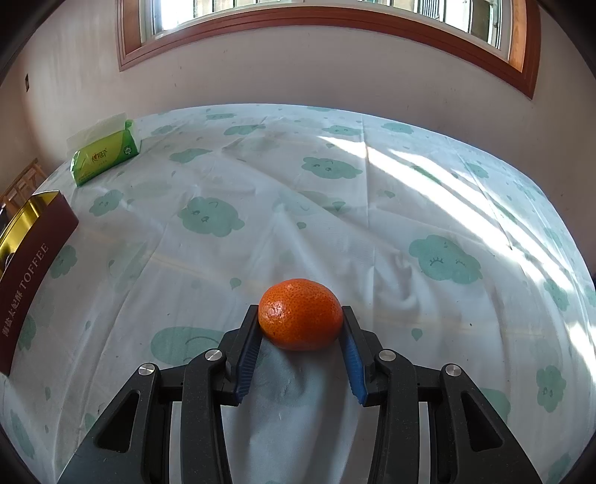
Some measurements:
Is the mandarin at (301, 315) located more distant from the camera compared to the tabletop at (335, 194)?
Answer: No
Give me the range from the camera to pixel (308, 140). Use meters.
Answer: I'd say 0.286 meters.
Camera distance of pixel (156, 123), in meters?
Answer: Roughly 0.396 meters from the viewpoint.
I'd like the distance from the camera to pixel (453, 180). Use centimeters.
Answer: The depth is 24.3 centimeters.
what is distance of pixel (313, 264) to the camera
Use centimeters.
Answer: 15.1 centimeters or so.
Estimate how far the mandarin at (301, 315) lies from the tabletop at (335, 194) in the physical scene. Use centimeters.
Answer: Just about 13.9 centimeters.
